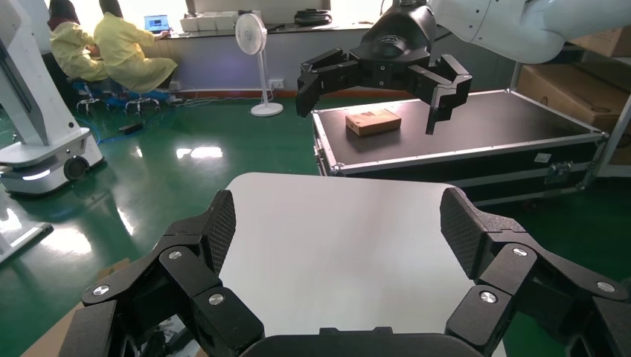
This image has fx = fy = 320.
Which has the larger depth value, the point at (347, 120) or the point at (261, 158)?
the point at (261, 158)
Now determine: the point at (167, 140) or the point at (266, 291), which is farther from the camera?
the point at (167, 140)
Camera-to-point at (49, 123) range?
~226 centimeters
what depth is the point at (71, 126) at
~244 centimeters
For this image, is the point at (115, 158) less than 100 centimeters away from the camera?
no
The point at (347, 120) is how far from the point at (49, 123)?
~213 centimeters
